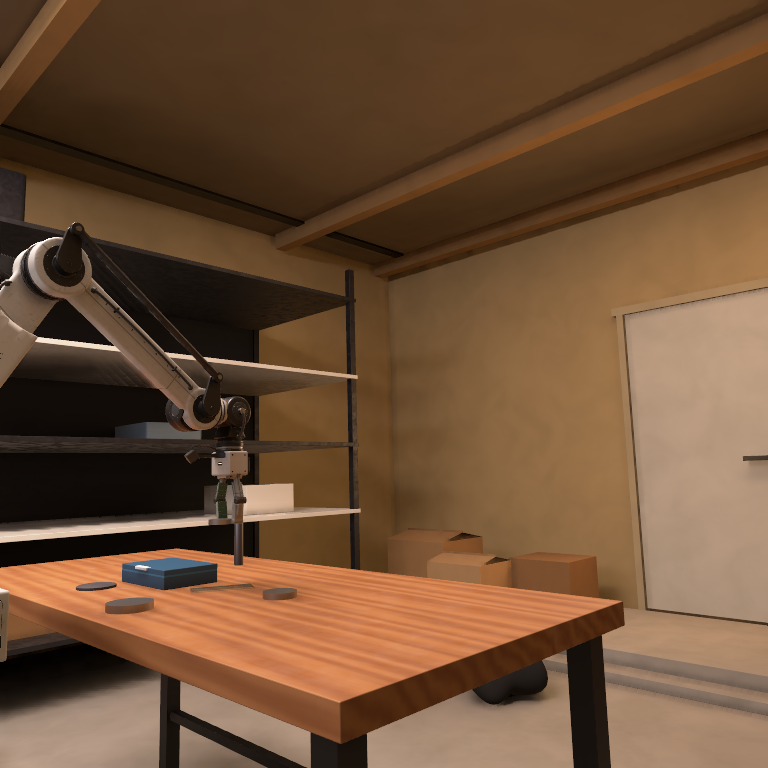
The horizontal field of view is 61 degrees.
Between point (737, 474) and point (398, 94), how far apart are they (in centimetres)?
317.5

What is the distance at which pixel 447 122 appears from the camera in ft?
12.880

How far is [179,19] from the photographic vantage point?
298.4 cm

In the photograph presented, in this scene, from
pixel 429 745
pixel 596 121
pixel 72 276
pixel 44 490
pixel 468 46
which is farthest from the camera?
pixel 44 490

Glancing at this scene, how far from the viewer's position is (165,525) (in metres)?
3.394

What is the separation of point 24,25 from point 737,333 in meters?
4.384

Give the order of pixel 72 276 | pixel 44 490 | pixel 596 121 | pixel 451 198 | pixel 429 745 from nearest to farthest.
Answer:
pixel 72 276 < pixel 429 745 < pixel 596 121 < pixel 44 490 < pixel 451 198

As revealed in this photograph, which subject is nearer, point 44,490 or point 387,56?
point 387,56

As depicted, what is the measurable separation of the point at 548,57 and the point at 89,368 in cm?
301.5

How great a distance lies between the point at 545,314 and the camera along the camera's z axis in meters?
5.402

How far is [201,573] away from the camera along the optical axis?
5.170ft

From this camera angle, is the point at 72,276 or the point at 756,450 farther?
the point at 756,450

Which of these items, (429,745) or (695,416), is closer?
(429,745)

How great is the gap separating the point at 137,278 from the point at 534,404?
10.482 feet

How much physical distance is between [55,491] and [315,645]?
146.59 inches

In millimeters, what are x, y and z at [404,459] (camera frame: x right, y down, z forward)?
(199, 732, 6369)

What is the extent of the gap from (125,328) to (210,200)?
389.2 cm

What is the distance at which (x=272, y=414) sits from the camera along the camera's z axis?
5.489 meters

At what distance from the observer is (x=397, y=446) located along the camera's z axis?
6.447 m

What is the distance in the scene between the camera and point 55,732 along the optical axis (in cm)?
274.1

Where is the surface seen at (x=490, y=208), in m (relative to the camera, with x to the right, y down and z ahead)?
(0.848, -1.397, 5.230)

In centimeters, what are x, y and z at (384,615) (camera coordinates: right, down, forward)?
(0.1, 41.4, 117.6)

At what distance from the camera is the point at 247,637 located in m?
1.042
